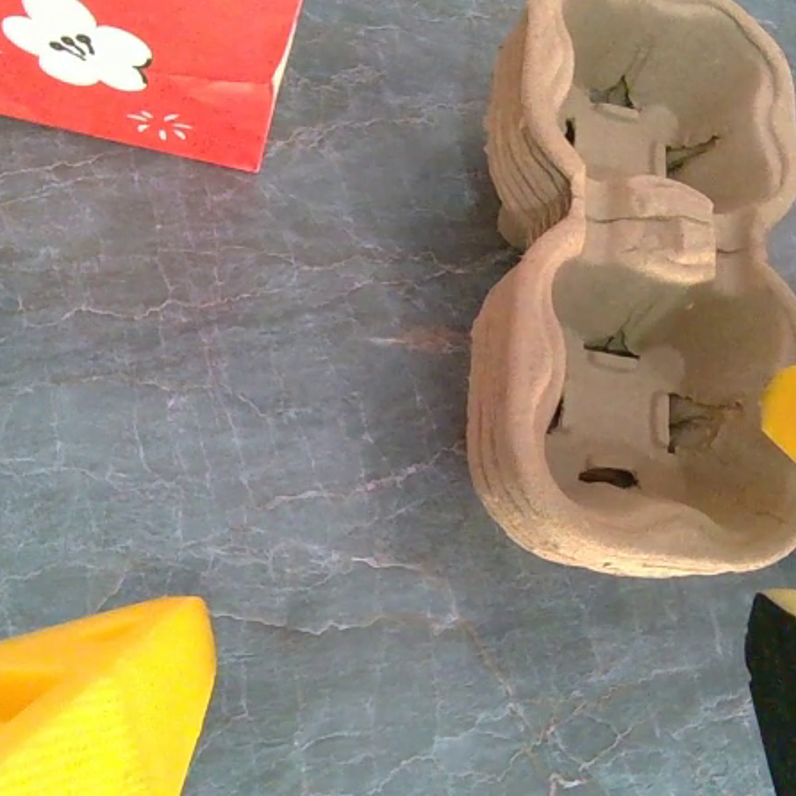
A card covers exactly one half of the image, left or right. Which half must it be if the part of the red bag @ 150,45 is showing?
right
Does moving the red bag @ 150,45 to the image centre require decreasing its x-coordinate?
no
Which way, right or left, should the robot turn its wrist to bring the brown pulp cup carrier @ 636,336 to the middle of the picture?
right
